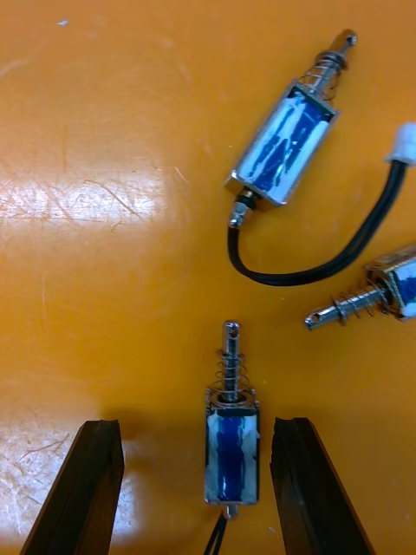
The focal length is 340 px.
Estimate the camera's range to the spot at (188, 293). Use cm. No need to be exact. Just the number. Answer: 10
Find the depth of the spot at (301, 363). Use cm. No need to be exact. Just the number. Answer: 11
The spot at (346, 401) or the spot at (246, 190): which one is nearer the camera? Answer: spot at (246, 190)
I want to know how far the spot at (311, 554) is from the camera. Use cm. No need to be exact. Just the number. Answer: 6
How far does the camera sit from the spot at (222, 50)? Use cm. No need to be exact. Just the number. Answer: 10
